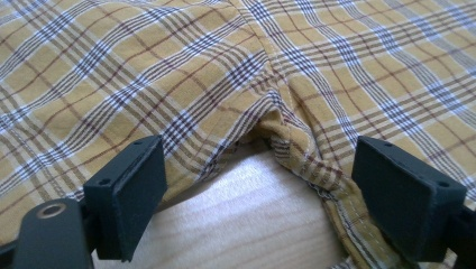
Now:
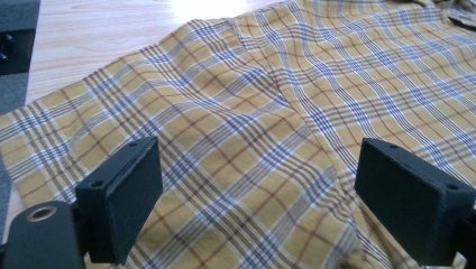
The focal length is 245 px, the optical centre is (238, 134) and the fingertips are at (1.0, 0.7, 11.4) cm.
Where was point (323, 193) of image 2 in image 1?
[251, 76]
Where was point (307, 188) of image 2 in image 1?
[232, 71]
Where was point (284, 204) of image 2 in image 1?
[203, 84]
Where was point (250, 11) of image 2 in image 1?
out of view
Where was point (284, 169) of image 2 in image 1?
[209, 53]
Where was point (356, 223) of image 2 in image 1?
[281, 97]
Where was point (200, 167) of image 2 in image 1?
[113, 54]
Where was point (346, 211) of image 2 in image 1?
[271, 87]
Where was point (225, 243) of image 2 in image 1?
[137, 126]
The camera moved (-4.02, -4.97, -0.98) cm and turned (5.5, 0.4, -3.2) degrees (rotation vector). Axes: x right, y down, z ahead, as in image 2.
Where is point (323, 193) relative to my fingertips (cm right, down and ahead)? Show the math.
In image 1: (251, 76)
Lens distortion: small
With the camera's turn undone = (251, 76) rotated by (-5.5, -0.4, 3.2) degrees = (252, 101)
Disparity in y = 101 − 193 = -92 px
Pixels from centre = 101 − 134 = -33 px
Depth = (focal length × move down − pixels from centre × move ahead) ÷ disparity = (245 × (-4.97) − (-33) × (-0.98)) ÷ (-92) = (-1217.65 − 32.34) ÷ (-92) = -1249.99 ÷ (-92) = 13.6 cm
Right of the camera = (x − centre x) × depth ÷ focal length = (323 − 238) × 13.6 ÷ 245 = 4.7 cm
Down from the camera = (y − centre y) × depth ÷ focal length = (193 − 134) × 13.6 ÷ 245 = 3.3 cm
Offset = (right, down, depth) − fingertips = (4.7, 3.3, 13.6) − (1.0, 0.7, 11.4) = (3.7, 2.6, 2.2) cm
Between the fingers? no
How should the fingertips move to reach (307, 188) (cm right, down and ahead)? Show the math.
In image 1: (232, 71)
Lens distortion: small
With the camera's turn undone = (232, 71) rotated by (-5.5, -0.4, 3.2) degrees = (233, 95)
Disparity in y = 95 − 188 = -93 px
Pixels from centre = 95 − 134 = -39 px
Depth = (focal length × move down − pixels from centre × move ahead) ÷ disparity = (245 × (-4.97) − (-39) × (-0.98)) ÷ (-93) = (-1217.65 − 38.22) ÷ (-93) = -1255.87 ÷ (-93) = 13.5 cm
Right of the camera = (x − centre x) × depth ÷ focal length = (307 − 238) × 13.5 ÷ 245 = 3.8 cm
Down from the camera = (y − centre y) × depth ÷ focal length = (188 − 134) × 13.5 ÷ 245 = 3.0 cm
Offset = (right, down, depth) − fingertips = (3.8, 3.0, 13.5) − (1.0, 0.7, 11.4) = (2.8, 2.3, 2.1) cm
Between the fingers? no
